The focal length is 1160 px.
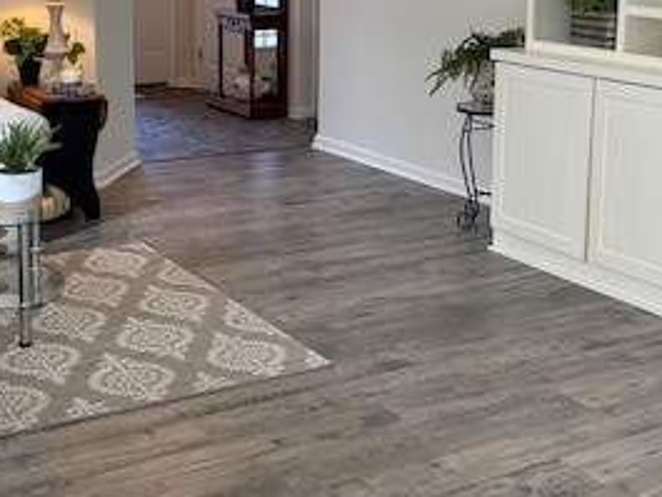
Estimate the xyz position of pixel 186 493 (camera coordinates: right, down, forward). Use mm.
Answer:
(-376, 634, 3150)

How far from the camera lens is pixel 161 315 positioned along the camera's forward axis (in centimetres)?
441

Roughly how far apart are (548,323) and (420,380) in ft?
2.57

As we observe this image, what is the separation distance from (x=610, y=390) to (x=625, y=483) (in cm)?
64

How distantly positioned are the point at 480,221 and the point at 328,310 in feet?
5.30

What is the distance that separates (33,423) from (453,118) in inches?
135

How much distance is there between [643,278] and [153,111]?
5.23 meters

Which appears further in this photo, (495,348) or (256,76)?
(256,76)

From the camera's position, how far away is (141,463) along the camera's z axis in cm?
332

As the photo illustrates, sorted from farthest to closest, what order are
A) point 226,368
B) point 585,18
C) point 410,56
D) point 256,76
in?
point 256,76 > point 410,56 > point 585,18 > point 226,368

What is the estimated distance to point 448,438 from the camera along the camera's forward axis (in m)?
3.47

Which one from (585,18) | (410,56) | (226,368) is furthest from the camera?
(410,56)

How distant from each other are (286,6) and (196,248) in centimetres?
376

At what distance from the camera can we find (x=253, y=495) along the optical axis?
3132mm

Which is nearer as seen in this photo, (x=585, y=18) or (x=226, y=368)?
(x=226, y=368)

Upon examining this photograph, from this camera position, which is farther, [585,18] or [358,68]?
[358,68]

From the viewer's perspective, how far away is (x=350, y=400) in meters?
3.71

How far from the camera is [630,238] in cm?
458

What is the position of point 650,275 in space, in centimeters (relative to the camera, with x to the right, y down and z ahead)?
(125, 11, 452)

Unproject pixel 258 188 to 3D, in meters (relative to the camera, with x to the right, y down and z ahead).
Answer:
(-0.40, -0.34, 6.47)

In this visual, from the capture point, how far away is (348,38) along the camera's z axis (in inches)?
281

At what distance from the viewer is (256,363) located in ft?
13.1

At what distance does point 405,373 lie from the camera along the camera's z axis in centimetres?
393
